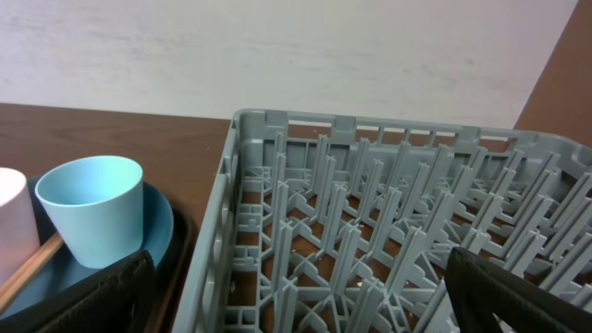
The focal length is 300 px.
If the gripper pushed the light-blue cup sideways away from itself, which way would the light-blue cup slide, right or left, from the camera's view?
Left
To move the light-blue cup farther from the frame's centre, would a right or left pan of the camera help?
Right
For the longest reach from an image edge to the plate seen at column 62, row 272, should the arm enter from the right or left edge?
Right
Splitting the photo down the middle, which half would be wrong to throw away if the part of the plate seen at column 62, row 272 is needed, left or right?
Left
